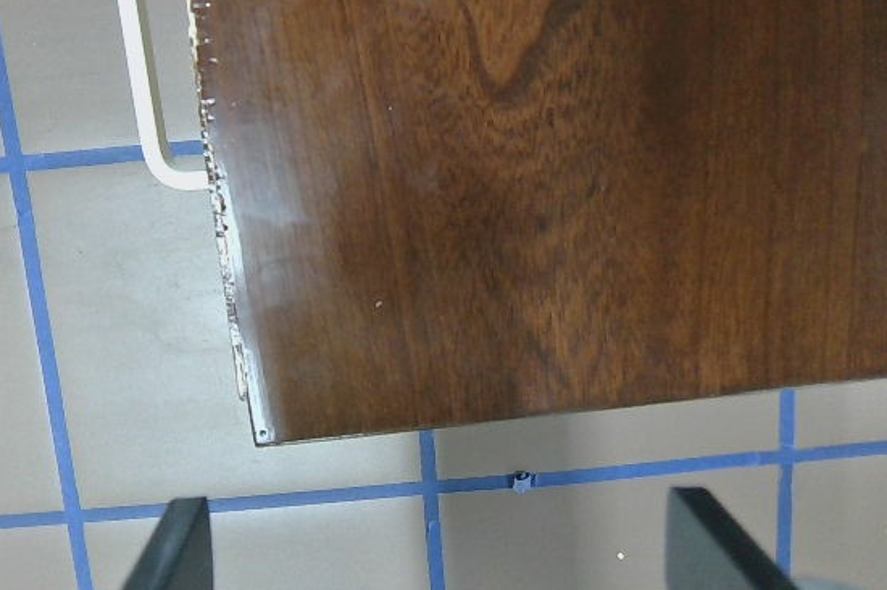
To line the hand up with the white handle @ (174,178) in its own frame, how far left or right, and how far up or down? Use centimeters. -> left: 9.6 centimeters and up: 6.6 centimeters
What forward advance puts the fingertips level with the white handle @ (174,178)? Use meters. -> 0.156 meters
